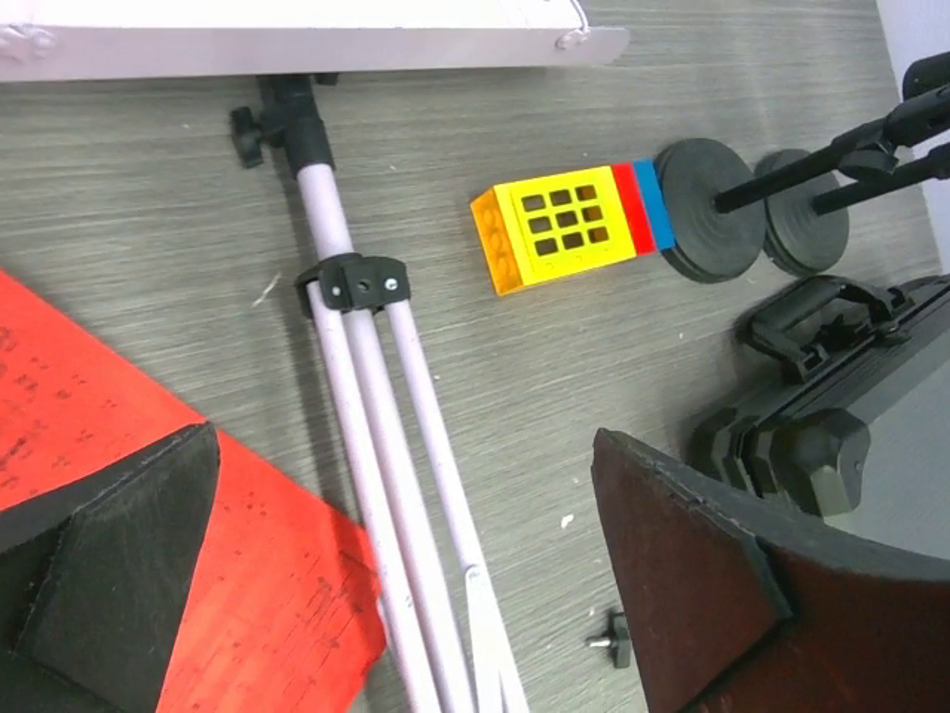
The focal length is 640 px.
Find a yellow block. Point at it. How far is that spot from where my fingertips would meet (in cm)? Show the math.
Where the fingertips would meet: at (400, 437), depth ≈ 14.9 cm
Yellow block: at (555, 214), depth ≈ 40.4 cm
Forward = object depth − fingertip depth = 40.4 − 14.9 = 25.5 cm
Right of the fingertips ≈ 9.3 cm
Down from the fingertips ≈ -10.9 cm
Distance = √(forward² + right² + down²) = √(25.5² + 9.3² + (-10.9)²) = 29.2 cm
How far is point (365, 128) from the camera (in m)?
0.39
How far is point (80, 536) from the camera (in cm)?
8.8
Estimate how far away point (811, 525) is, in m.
0.09
